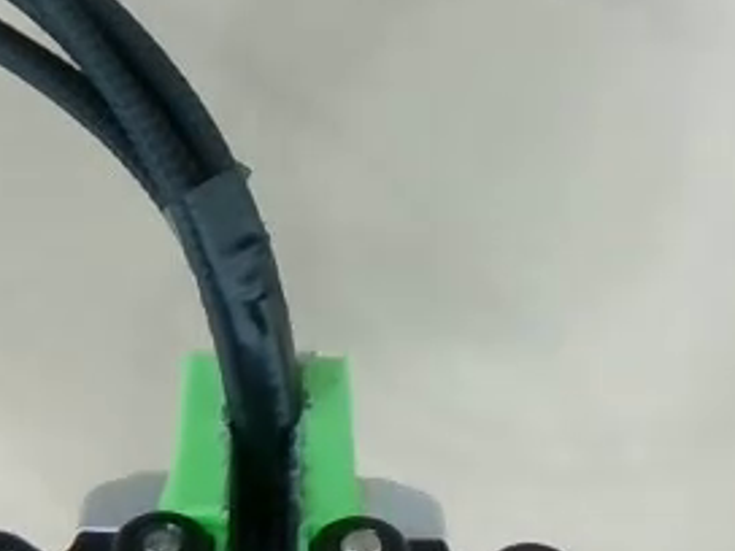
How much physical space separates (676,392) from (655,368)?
0.013m

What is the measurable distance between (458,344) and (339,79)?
88 millimetres

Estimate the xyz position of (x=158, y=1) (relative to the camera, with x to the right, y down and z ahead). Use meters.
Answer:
(-0.051, -0.066, 0.228)

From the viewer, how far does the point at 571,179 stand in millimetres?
253

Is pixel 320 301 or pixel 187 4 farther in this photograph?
pixel 320 301

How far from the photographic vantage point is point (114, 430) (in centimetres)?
30.5

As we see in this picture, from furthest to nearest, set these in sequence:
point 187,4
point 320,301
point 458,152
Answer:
point 320,301 > point 458,152 > point 187,4

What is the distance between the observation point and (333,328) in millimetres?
281

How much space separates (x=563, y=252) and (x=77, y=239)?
0.134 m

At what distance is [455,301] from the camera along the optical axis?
0.903 ft

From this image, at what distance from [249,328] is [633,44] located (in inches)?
5.84

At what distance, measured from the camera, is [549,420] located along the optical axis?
0.299 metres

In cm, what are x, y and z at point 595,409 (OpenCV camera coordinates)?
(7.0, 4.2, 29.7)

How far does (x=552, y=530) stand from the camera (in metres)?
0.327

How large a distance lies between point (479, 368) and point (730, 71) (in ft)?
0.366

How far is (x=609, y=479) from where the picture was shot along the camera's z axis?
1.031 ft

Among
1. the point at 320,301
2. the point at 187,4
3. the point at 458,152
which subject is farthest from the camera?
the point at 320,301

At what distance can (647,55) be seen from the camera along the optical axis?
0.234 metres

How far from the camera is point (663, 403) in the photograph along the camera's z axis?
0.296 metres

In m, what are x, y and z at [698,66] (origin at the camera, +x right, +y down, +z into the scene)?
(0.084, -0.051, 0.235)

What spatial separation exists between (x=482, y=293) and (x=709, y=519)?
0.430ft

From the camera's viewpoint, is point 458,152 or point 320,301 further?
point 320,301
